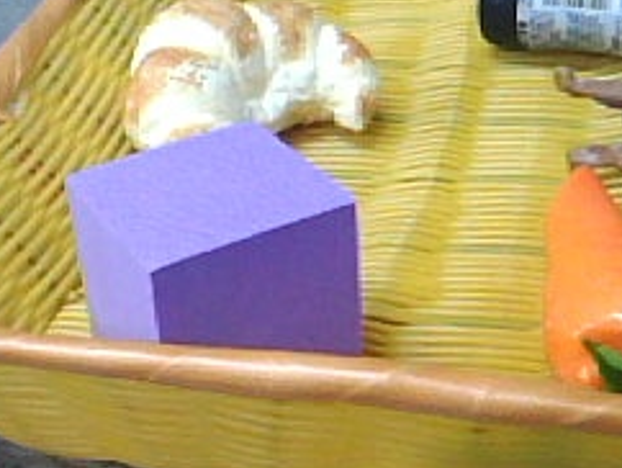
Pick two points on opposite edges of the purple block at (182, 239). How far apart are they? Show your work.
Real size ≈ 7.6 cm
Edge pixels: (78, 239), (358, 239)
Size in pixels = 358 − 78 = 280 px
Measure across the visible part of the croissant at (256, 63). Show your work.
Real size ≈ 9.1 cm
Edge pixels: (132, 74), (368, 55)
Size in pixels = √((368 − 132)² + (74 − 55)²) = 237 px
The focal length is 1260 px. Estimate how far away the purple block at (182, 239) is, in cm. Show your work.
Distance = focal length × real size ÷ size in pixels = 1260 × 7.6 ÷ 280 = 34.2 cm
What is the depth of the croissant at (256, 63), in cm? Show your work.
Distance = focal length × real size ÷ size in pixels = 1260 × 9.1 ÷ 237 = 48.4 cm
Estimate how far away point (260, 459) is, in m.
0.312
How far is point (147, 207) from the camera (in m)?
0.331
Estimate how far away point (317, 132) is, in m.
0.493
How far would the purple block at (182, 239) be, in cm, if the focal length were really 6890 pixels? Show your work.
Distance = focal length × real size ÷ size in pixels = 6890 × 7.6 ÷ 280 = 187.0 cm
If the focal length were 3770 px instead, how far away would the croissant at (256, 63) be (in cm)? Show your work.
Distance = focal length × real size ÷ size in pixels = 3770 × 9.1 ÷ 237 = 144.8 cm
